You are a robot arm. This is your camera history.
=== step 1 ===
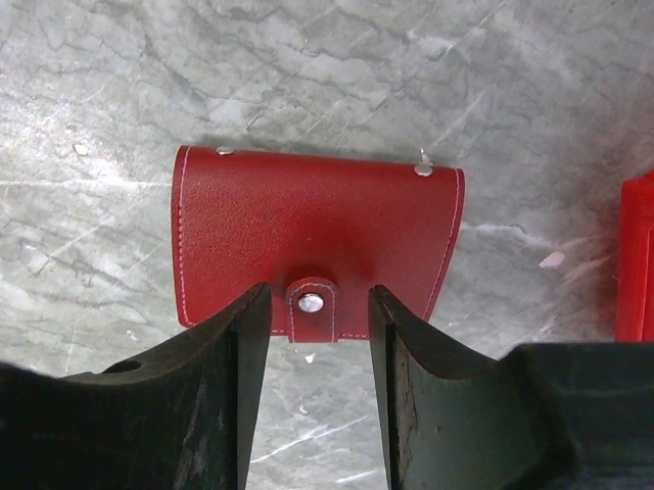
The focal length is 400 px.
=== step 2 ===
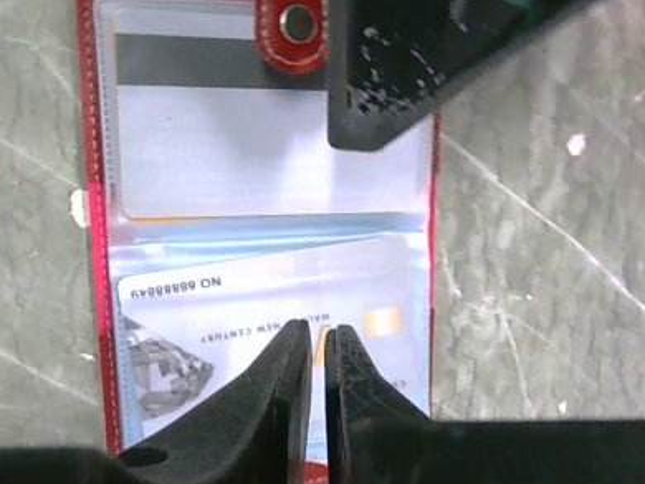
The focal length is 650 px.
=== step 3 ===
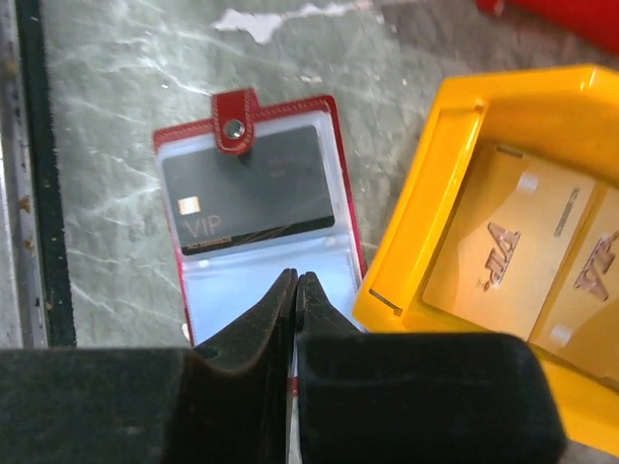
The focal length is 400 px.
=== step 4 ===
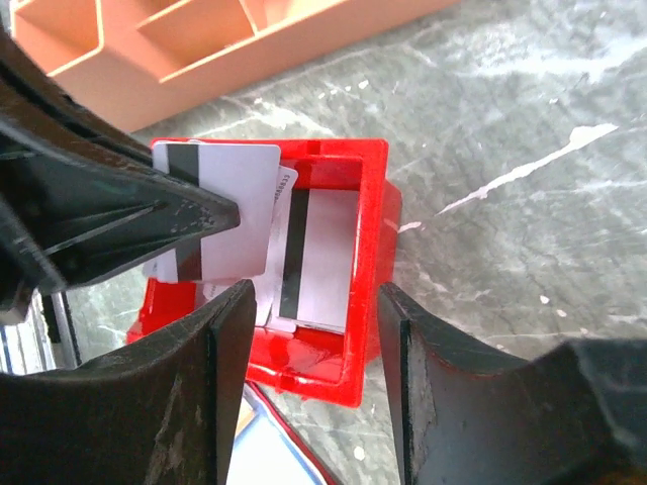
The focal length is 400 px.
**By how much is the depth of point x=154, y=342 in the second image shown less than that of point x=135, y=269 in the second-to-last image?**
5.0 cm

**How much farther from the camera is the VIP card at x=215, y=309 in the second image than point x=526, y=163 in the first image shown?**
2.6 cm

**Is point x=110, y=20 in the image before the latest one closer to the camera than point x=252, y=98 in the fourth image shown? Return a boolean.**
true

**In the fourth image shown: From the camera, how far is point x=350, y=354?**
17.4 cm

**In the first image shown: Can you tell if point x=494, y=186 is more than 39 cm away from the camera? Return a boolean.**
false

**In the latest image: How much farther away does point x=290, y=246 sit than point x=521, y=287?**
4.0 cm

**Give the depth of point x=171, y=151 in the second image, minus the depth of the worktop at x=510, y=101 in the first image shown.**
2.9 cm

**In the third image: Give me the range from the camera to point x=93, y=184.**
23.4 cm

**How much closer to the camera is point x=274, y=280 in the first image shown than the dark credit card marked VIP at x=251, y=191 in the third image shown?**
5.7 cm

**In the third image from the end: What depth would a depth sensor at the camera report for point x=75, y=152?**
17.9 cm

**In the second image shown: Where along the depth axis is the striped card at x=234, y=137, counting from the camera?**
18.1 cm

